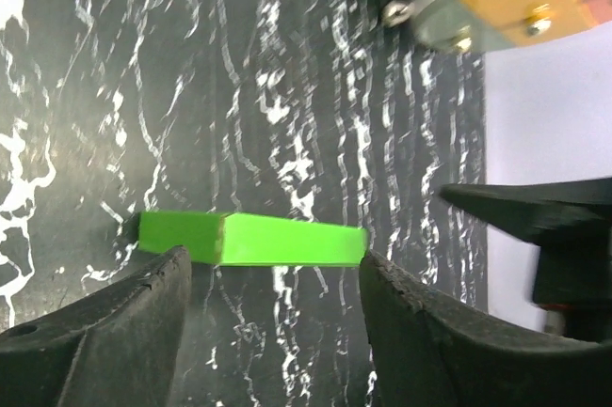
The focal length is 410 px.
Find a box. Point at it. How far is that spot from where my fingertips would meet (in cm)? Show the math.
Where the fingertips would meet: at (273, 251), depth ~ 14.9 cm
Box: at (265, 240), depth ~ 21.3 cm
Ahead = object depth - fingertip depth = 21.3 - 14.9 = 6.4 cm
Right of the fingertips ~ -0.5 cm
Down from the fingertips ~ 0.2 cm
Total distance = sqrt(ahead**2 + right**2 + down**2) = sqrt(6.4**2 + (-0.5)**2 + 0.2**2) = 6.4 cm
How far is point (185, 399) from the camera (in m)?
0.27
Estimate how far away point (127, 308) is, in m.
0.09
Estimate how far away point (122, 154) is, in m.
0.24
